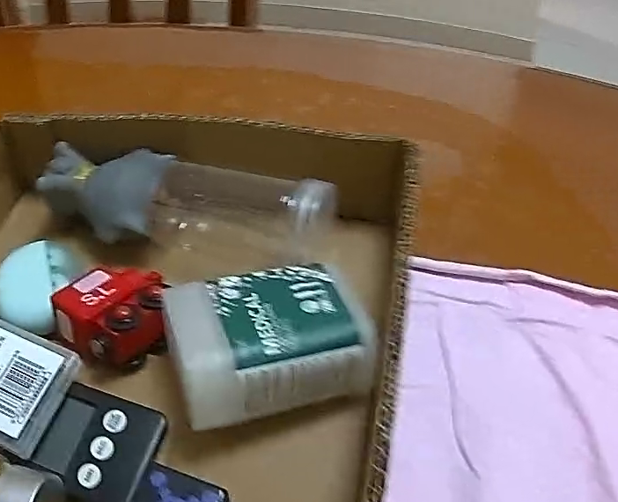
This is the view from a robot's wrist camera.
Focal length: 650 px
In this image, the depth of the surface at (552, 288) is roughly 381 millimetres.
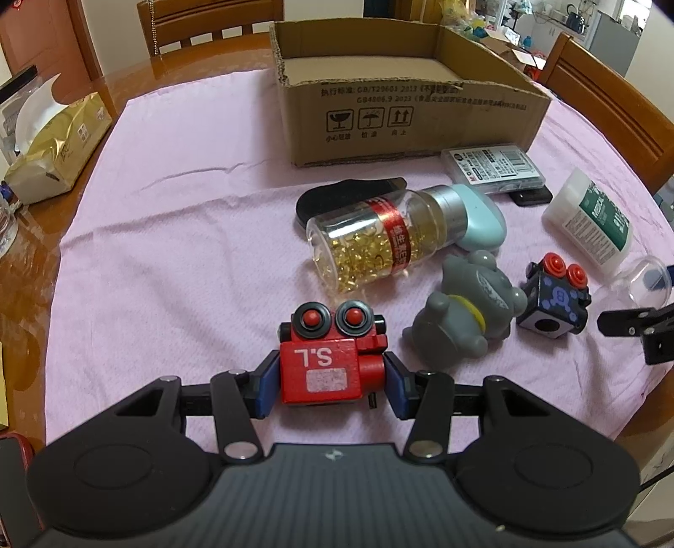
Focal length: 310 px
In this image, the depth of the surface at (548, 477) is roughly 40 millimetres.
